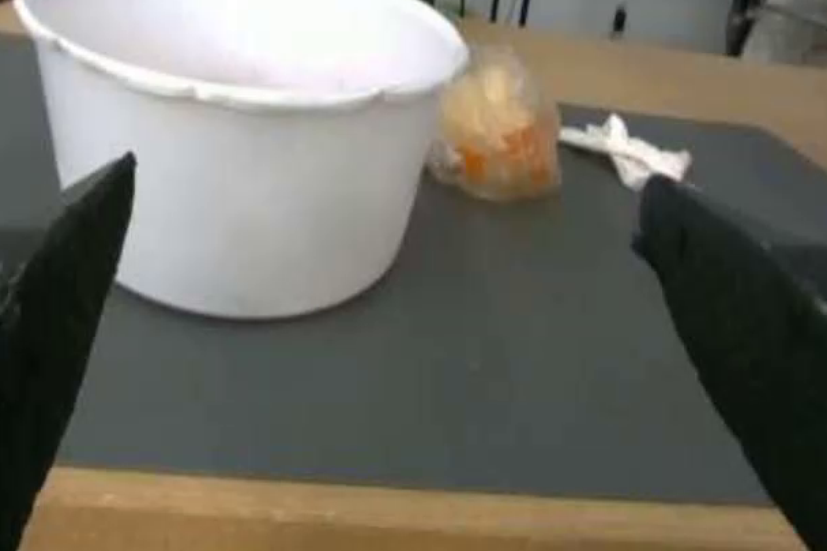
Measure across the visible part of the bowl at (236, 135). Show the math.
True span ≈ 17.6 cm
Edge pixels: (45, 99), (421, 170)
Apparent span = √((421 − 45)² + (170 − 99)²) = 383 px
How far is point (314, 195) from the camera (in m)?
0.283
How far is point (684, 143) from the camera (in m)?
0.572
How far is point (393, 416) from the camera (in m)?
0.277
